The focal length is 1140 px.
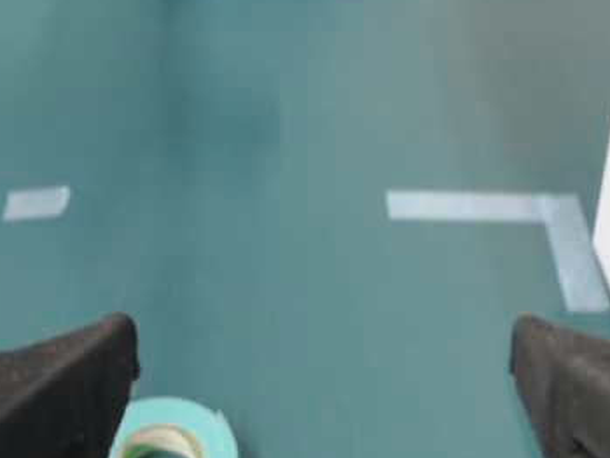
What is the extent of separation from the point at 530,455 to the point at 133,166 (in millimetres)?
224

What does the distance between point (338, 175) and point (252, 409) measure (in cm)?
14.4

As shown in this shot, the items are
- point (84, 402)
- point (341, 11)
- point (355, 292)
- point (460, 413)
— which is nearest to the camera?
point (84, 402)

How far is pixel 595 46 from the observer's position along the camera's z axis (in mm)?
617

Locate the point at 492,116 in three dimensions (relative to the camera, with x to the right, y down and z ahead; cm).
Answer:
(9.2, -5.5, 56.3)

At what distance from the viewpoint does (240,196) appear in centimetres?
50.8

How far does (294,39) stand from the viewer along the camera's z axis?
0.607 m

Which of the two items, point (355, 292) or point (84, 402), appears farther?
point (355, 292)

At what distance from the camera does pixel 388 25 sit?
623 millimetres

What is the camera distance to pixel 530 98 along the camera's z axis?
577mm

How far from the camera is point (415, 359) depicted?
0.439 meters

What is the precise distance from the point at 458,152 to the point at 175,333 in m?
0.174

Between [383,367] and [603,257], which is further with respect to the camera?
[603,257]

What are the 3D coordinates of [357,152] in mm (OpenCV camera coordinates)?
(25, -36, 536)

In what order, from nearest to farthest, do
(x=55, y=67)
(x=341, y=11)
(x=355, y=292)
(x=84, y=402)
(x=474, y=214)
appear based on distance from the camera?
(x=84, y=402) → (x=355, y=292) → (x=474, y=214) → (x=55, y=67) → (x=341, y=11)

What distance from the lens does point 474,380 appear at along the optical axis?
43.2 centimetres

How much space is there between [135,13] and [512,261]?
0.260 m

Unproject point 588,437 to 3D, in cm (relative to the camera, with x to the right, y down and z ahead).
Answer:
(3.2, 2.3, 12.6)

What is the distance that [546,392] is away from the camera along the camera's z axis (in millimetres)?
141

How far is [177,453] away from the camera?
1.309 ft

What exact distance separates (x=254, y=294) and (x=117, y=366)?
31.5 cm

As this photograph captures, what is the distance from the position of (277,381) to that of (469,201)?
0.139 meters
